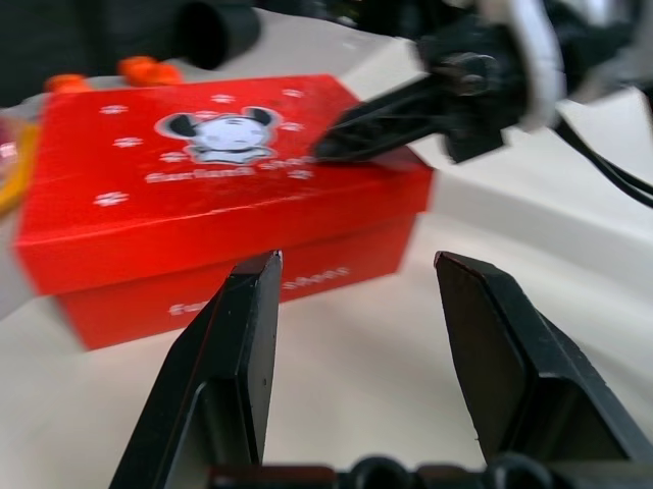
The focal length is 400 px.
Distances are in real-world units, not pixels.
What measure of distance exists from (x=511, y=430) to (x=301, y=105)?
0.23 metres

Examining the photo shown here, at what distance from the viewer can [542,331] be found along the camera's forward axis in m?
0.07

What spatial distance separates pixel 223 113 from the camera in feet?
0.84

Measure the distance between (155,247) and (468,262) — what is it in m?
0.14

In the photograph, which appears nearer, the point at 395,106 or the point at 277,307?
the point at 277,307

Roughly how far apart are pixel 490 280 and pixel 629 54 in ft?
0.47

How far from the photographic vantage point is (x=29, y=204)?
0.18 meters

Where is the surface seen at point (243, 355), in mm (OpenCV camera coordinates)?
(-13, 17, 62)

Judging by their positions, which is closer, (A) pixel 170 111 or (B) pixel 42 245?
(B) pixel 42 245

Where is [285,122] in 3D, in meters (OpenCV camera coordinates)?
(-0.025, -0.074, 0.239)

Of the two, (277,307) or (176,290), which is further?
(176,290)

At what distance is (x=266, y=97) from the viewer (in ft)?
0.87

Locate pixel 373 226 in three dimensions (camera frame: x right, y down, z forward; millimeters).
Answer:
(25, -11, 219)

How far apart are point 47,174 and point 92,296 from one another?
6.7 centimetres

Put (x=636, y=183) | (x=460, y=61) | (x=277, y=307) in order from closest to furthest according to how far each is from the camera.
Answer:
(x=277, y=307)
(x=460, y=61)
(x=636, y=183)

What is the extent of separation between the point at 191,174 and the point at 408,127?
0.11m

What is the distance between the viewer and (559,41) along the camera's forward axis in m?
0.15

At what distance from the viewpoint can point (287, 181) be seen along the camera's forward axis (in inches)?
7.53

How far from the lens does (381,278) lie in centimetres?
26.1

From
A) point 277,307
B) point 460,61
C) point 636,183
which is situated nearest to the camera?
point 277,307

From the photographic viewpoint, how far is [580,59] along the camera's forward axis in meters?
0.15

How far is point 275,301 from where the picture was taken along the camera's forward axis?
0.09 metres

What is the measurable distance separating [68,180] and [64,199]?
0.052 feet
